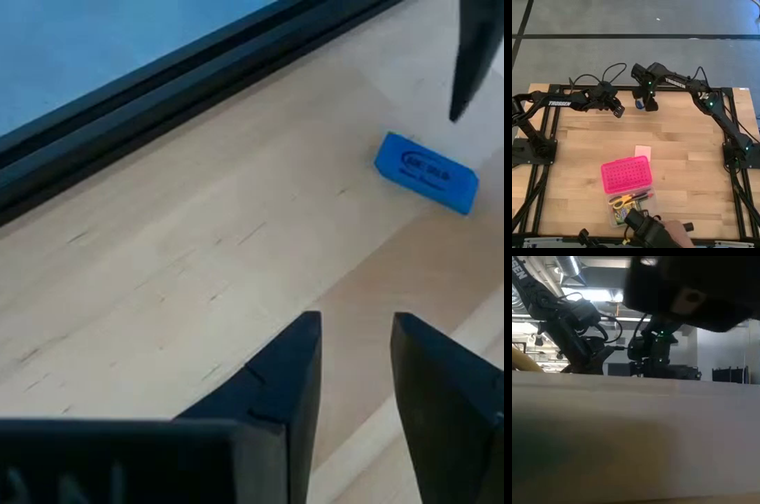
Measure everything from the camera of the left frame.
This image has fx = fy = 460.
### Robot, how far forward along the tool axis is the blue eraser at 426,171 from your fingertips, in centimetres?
11.1 cm

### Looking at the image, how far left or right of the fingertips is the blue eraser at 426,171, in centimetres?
right: 4.0 cm

